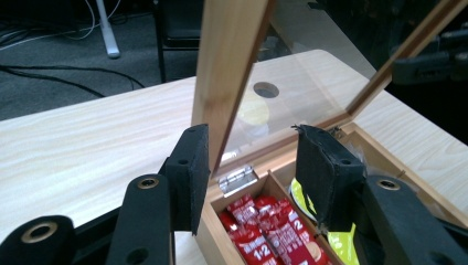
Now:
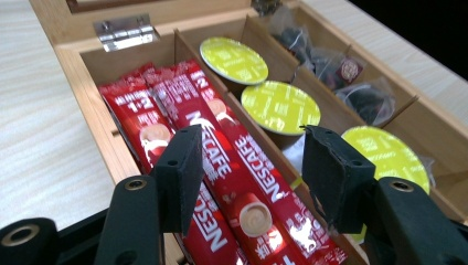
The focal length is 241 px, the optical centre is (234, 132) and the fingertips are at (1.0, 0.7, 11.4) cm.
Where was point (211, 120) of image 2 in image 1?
[311, 262]
